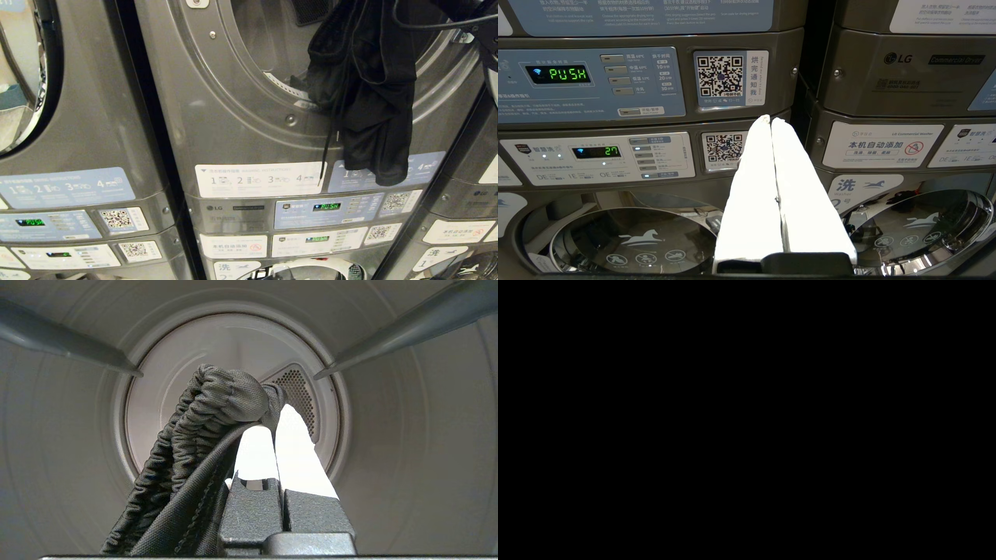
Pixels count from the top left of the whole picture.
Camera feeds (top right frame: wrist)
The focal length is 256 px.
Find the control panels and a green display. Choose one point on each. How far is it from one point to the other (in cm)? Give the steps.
Control panels: pixel (591, 83), depth ~ 33.4 cm
Green display: pixel (568, 74), depth ~ 32.6 cm
Offset in the image plane ~ 2.7 cm
Depth offset = 33.4 - 32.6 = 0.8 cm
Total distance = sqrt(offset in the image plane**2 + depth offset**2) = sqrt(2.7**2 + 0.8**2) = 2.8 cm
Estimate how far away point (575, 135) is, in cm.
39.2
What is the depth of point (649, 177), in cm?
45.8
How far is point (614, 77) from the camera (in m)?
0.332
